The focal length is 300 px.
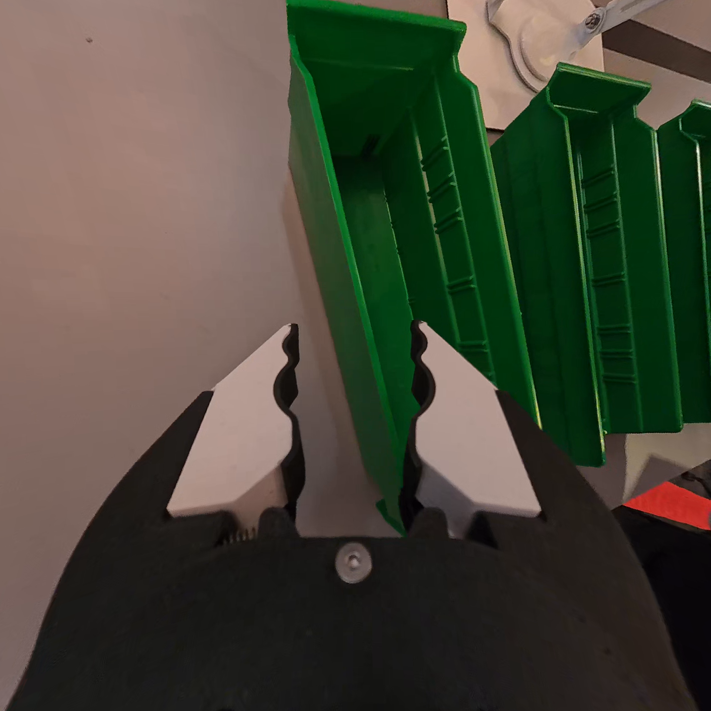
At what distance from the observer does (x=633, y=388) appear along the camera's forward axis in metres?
0.271

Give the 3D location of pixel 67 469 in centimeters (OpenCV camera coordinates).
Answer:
(-18.4, 7.3, 19.1)

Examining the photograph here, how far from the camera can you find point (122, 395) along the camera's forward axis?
0.201m

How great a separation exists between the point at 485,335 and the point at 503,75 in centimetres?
30.0

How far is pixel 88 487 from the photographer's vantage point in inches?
7.67

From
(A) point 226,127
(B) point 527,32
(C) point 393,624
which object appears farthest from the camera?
(B) point 527,32

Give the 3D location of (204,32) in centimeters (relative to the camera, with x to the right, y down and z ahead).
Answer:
(-11.0, -23.5, 21.7)

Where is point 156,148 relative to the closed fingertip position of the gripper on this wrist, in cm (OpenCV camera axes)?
(-13.8, -12.8, 5.6)

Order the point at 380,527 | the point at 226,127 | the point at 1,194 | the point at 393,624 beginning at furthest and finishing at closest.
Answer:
the point at 380,527
the point at 226,127
the point at 1,194
the point at 393,624

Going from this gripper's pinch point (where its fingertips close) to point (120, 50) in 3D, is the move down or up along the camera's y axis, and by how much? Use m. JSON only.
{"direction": "up", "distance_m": 0.189}

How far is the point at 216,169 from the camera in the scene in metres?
0.220

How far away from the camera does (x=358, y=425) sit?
231 mm

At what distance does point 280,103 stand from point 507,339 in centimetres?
25.0

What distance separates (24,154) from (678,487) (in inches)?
91.23

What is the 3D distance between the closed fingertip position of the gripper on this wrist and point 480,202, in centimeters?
11.8

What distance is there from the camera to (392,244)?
10.59 inches

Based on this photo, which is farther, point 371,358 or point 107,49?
point 107,49

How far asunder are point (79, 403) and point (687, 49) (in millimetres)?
845

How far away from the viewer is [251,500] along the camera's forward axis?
0.209ft

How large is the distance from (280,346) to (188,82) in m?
0.236

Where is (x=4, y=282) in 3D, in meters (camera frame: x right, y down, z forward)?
(-0.212, -0.044, 0.180)

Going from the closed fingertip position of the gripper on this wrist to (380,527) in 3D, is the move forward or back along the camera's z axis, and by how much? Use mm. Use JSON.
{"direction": "forward", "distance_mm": 115}

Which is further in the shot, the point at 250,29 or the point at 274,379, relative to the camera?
the point at 250,29

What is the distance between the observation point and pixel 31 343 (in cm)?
18.5

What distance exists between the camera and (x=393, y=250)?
269 millimetres

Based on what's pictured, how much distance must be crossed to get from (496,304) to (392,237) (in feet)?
0.389
